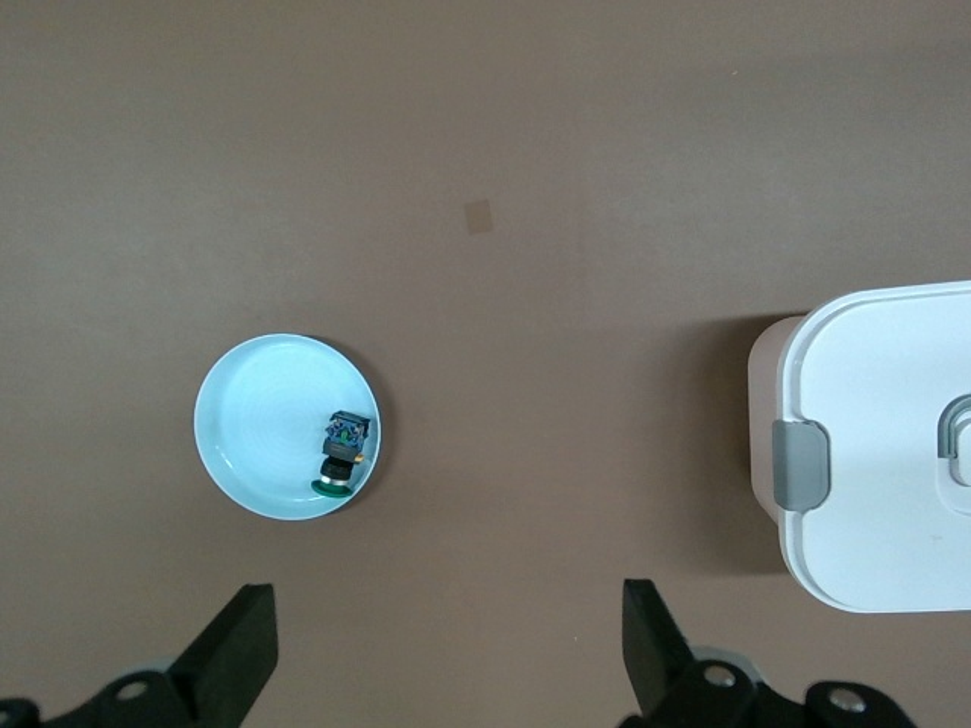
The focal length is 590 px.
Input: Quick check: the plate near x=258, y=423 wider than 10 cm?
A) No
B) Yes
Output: B) Yes
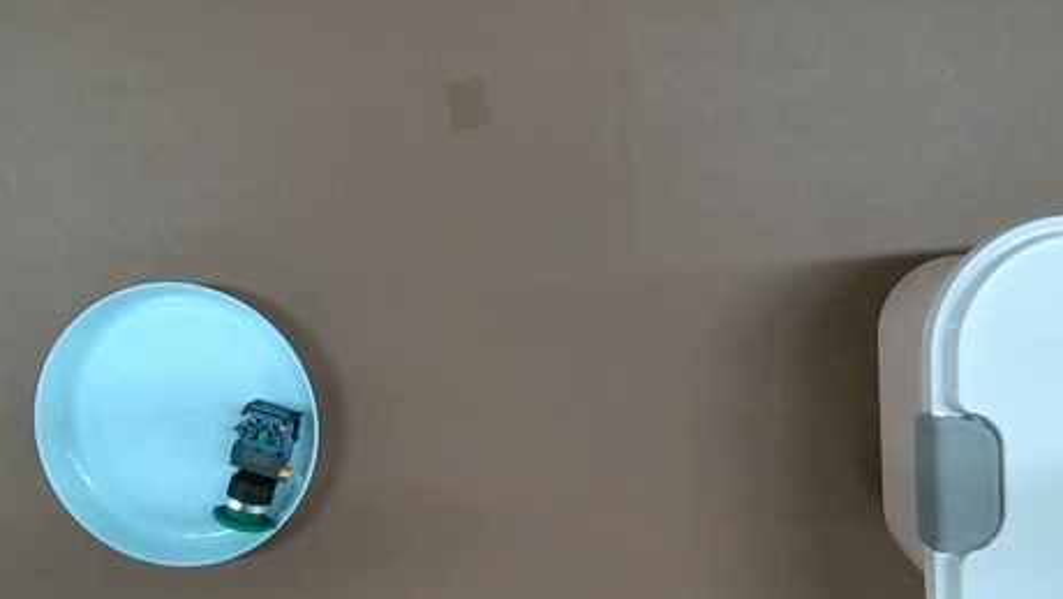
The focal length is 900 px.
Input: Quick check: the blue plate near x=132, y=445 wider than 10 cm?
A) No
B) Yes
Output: B) Yes
